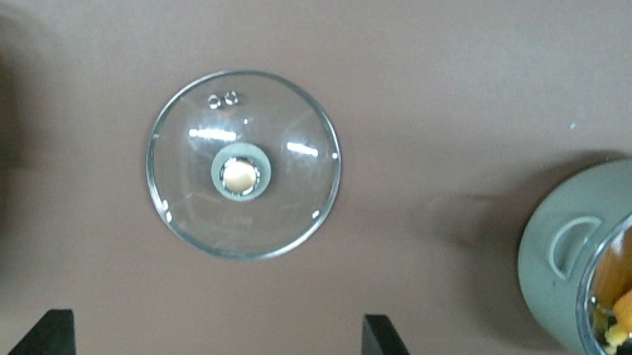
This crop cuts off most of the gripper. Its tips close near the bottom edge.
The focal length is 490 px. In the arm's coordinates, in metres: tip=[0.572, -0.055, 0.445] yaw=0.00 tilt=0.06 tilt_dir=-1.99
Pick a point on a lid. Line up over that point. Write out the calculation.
Lid: pixel (244, 156)
Where the gripper would land: (249, 161)
Offset right in the picture ≈ -0.006 m
Offset up in the picture ≈ 0.005 m
Picture right, in the arm's axes = (cos(yaw), sin(yaw)) = (cos(0.00), sin(0.00)) = (1.000, 0.000)
Picture up, in the arm's axes = (-sin(yaw), cos(yaw)) = (0.000, 1.000)
Move = offset right · picture right + offset up · picture up = -0.006 · (1.000, 0.000) + 0.005 · (0.000, 1.000) = (-0.006, 0.005) m
Goal = tip + move = (0.572, -0.055) + (-0.006, 0.005) = (0.566, -0.050) m
Distance to move = √((-0.006)² + 0.005²) = 0.008 m
Lined up before the move (within 0.02 m)? 0.008 < 0.02, so yes
